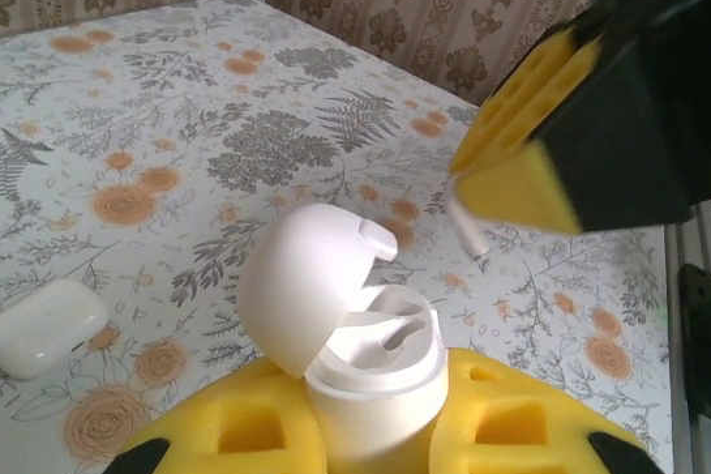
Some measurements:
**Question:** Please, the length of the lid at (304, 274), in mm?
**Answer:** 24 mm

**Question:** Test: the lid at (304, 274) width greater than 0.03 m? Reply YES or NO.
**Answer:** NO

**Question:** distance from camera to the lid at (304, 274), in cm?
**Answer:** 7 cm

